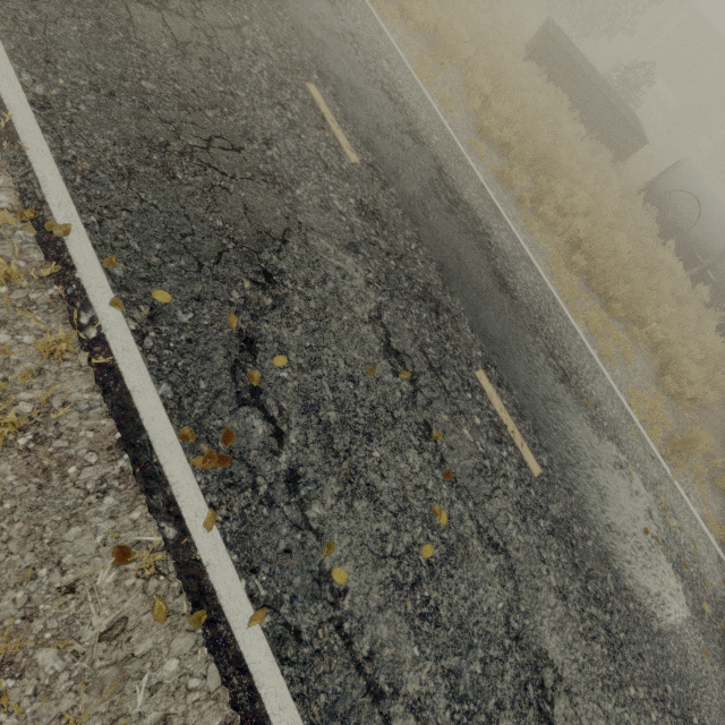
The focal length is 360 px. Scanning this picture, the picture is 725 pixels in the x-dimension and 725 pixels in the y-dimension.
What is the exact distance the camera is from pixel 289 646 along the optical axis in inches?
104

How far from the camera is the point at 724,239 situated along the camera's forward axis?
44.1 feet

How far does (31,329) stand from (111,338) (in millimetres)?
530

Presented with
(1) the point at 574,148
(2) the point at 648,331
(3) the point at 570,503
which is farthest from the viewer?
(1) the point at 574,148

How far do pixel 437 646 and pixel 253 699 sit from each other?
5.12 feet

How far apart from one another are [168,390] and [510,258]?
614 cm

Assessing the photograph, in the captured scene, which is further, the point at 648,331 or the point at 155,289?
the point at 648,331

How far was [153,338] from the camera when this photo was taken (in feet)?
9.89

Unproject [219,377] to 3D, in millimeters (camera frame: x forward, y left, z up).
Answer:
(3139, 1241, -132)

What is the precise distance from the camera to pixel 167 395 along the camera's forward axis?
2898 millimetres

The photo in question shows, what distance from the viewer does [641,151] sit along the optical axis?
19.0m

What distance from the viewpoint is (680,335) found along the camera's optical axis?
10.1 metres

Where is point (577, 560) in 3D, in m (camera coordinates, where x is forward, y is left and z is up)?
(4.35, -2.58, -2.37)

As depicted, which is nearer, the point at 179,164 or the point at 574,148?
the point at 179,164

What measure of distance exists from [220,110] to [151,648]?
529cm

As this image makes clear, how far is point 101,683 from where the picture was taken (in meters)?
2.22

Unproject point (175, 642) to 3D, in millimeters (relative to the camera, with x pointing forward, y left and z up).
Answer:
(2434, 1259, -1882)

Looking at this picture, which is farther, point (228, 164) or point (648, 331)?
point (648, 331)

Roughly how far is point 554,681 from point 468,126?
409 inches

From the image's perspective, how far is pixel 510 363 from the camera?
5.29m

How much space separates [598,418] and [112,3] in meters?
8.69

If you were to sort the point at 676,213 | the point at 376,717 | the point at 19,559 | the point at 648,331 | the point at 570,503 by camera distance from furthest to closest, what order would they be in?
the point at 676,213 → the point at 648,331 → the point at 570,503 → the point at 376,717 → the point at 19,559

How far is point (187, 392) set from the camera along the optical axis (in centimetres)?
298
